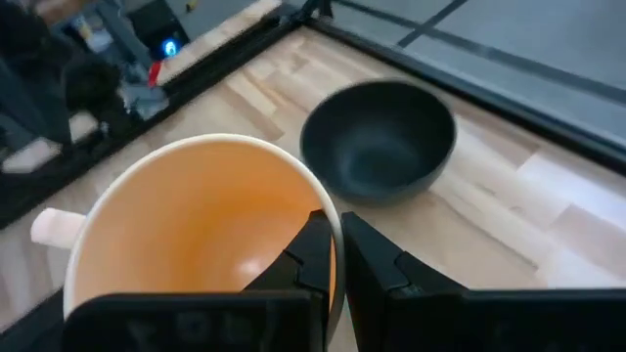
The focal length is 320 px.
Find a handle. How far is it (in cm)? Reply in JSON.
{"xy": [54, 227], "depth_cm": 11.2}
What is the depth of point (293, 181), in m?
0.112
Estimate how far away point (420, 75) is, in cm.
43.4
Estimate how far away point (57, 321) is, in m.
0.353
